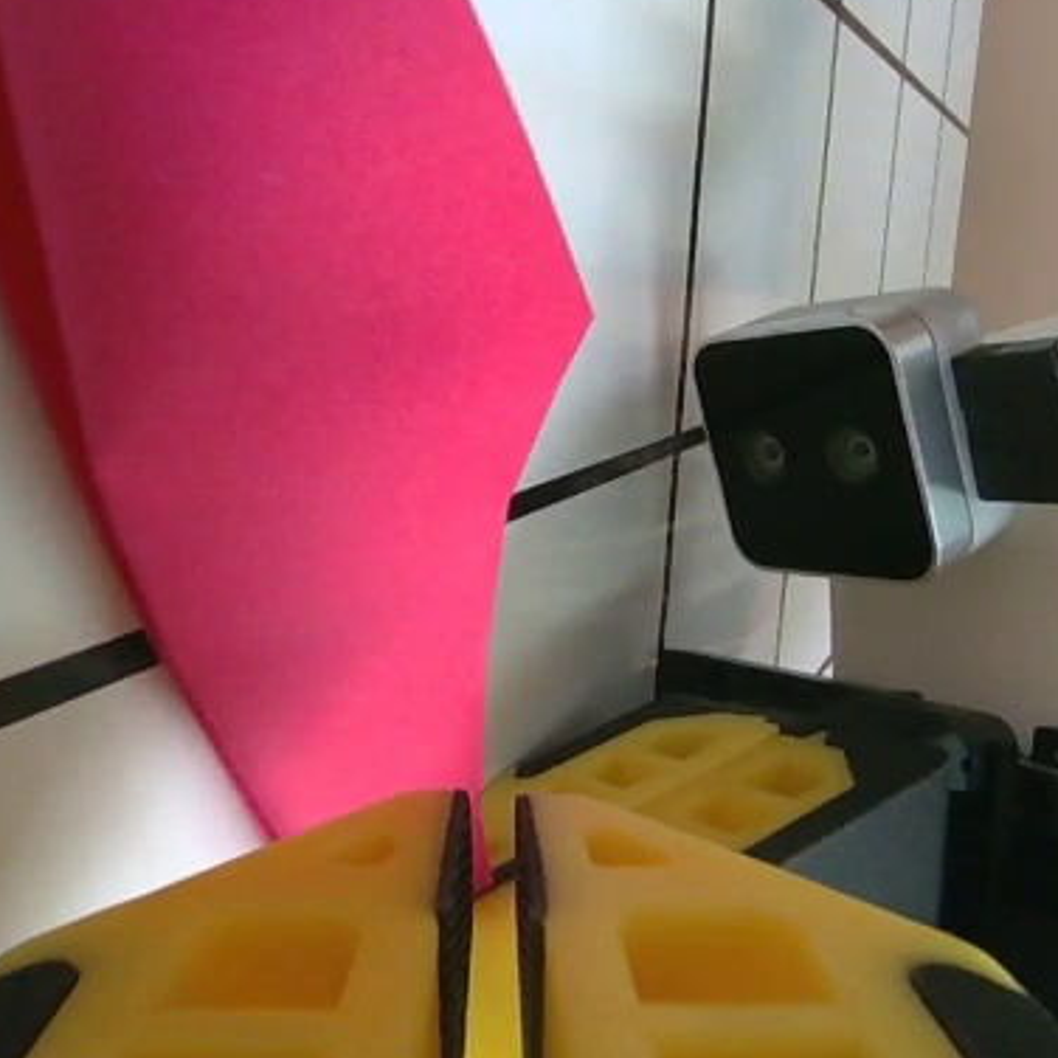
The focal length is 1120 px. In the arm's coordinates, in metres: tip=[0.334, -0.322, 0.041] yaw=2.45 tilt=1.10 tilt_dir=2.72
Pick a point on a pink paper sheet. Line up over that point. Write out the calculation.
Pink paper sheet: pixel (218, 108)
Going straight down, the gripper lands at: (228, 762)
Error right in the image ≈ 0.001 m
Error up in the image ≈ 0.060 m
Image right, in the arm's axes = (cos(yaw), sin(yaw)) = (cos(2.45), sin(2.45)) = (-0.770, 0.638)
Image up, in the arm's axes = (-sin(yaw), cos(yaw)) = (-0.638, -0.770)
Move = error right * image right + error up * image up = 0.001 * (-0.770, 0.638) + 0.060 * (-0.638, -0.770) = (-0.039, -0.046) m
New position = tip + move = (0.334, -0.322) + (-0.039, -0.046) = (0.295, -0.368) m
Distance to move = sqrt((-0.039)^2 + (-0.046)^2) = 0.060 m
Lined up to begin with (within 0.02 m)? 0.060 >= 0.02, so no
